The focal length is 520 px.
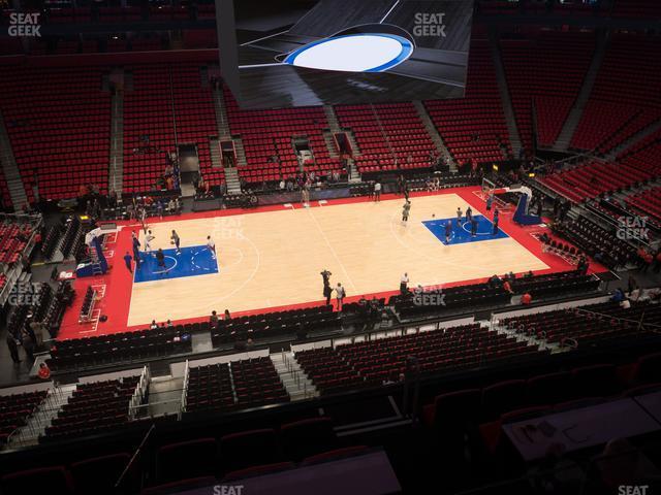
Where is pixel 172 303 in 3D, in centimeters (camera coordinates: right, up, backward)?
(-595, -213, -1972)

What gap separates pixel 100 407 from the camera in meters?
11.8

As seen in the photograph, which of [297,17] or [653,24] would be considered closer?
[297,17]

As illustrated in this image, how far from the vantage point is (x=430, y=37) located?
2078 centimetres

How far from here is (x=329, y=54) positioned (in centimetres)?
1983

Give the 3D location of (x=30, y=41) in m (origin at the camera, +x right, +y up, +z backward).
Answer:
(-19.49, 13.38, -33.88)

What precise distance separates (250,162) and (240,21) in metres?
14.6

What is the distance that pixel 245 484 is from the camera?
454cm

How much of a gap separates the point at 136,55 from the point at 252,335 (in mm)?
26824

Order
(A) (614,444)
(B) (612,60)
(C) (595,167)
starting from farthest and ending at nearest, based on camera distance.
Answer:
1. (B) (612,60)
2. (C) (595,167)
3. (A) (614,444)

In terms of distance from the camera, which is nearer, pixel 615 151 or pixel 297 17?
pixel 297 17

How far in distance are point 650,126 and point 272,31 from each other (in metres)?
25.2

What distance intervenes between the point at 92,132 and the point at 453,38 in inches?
859

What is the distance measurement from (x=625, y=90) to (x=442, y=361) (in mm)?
31141

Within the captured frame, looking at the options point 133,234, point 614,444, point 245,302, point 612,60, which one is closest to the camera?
point 614,444

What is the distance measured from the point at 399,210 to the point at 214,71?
58.1ft

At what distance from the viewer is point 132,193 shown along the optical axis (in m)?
28.8

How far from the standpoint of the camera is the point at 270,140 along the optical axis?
33250 millimetres

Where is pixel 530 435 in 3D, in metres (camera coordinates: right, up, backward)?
(1.88, -1.77, -4.91)

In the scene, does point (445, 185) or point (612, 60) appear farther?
point (612, 60)

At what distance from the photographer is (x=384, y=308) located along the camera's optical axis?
18.6 metres

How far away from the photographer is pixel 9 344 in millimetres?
15859

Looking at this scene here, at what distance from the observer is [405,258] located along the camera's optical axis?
74.9 feet
